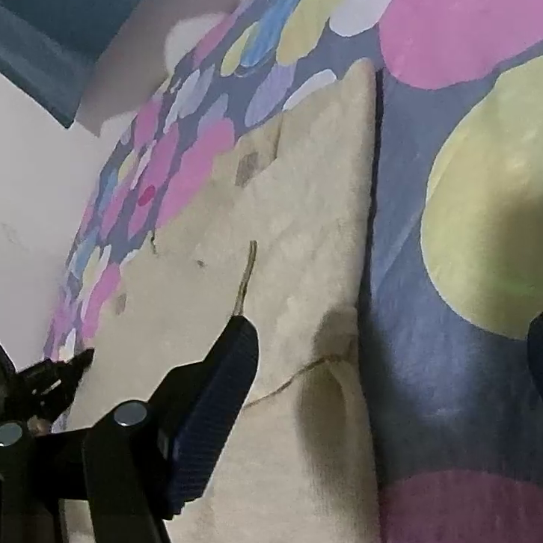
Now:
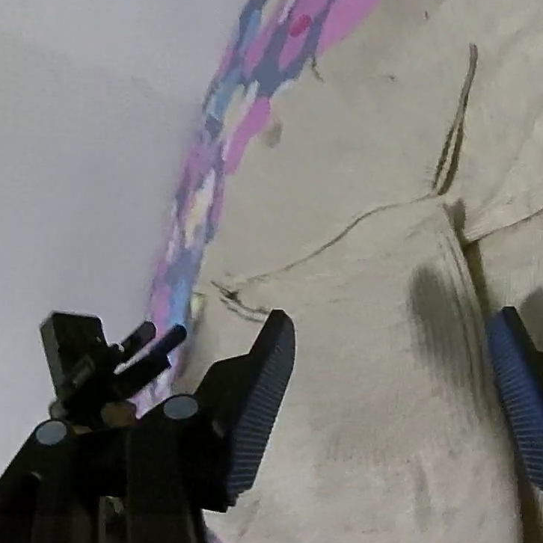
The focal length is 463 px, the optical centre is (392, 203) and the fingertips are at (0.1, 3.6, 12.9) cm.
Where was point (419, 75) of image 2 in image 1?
[218, 264]
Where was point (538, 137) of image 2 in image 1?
[279, 331]
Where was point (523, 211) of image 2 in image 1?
[268, 389]
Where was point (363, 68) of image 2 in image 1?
[184, 250]
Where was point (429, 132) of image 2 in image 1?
[218, 319]
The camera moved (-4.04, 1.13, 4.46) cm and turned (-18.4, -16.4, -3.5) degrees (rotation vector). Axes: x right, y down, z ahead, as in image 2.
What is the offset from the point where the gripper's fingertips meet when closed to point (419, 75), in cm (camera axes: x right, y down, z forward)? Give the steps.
Same point in image 1: (218, 264)
Lens distortion: too large to triangulate
Depth ~ 23.2 cm
Right of the camera ~ 1.4 cm
Down from the camera ~ -6.6 cm
From the fingertips = (right, down, depth) - fingertips = (1.4, -6.6, 23.2) - (0.1, 3.6, 12.9) = (1.3, -10.2, 10.3) cm
Is that point where the fingertips would close? no
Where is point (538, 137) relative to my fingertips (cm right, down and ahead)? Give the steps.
Same point in image 1: (279, 331)
Lens distortion: too large to triangulate
Depth ~ 14.0 cm
Right of the camera ~ 4.6 cm
Down from the camera ~ -2.1 cm
From the fingertips = (right, down, depth) - fingertips = (4.6, -2.1, 14.0) - (0.1, 3.6, 12.9) = (4.5, -5.7, 1.1) cm
Is that point where the fingertips would close? no
